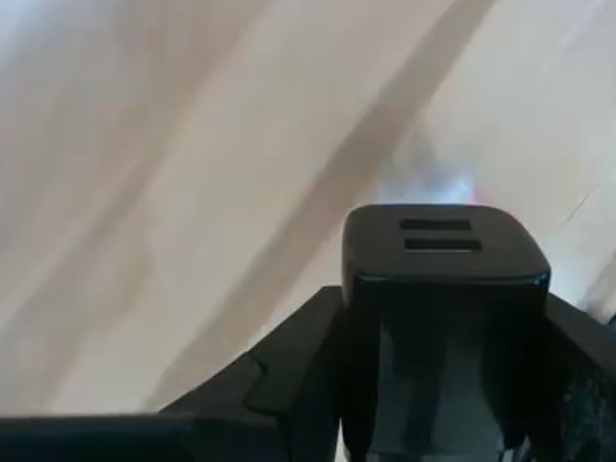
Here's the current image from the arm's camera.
* **the black block @ (446,335) distance from lens:** 8 centimetres
* **estimated depth of the surface at (132,104):** 16 centimetres
* **closest between the surface at (41,142) and the surface at (607,433):** The surface at (607,433)
* **the surface at (558,8) depth (from camera):** 17 centimetres
